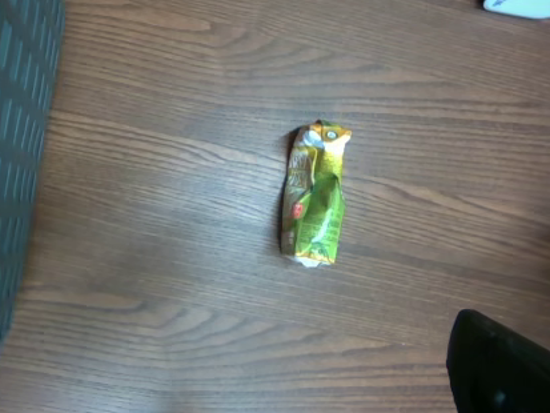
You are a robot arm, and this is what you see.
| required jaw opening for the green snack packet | 56mm |
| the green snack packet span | 136mm |
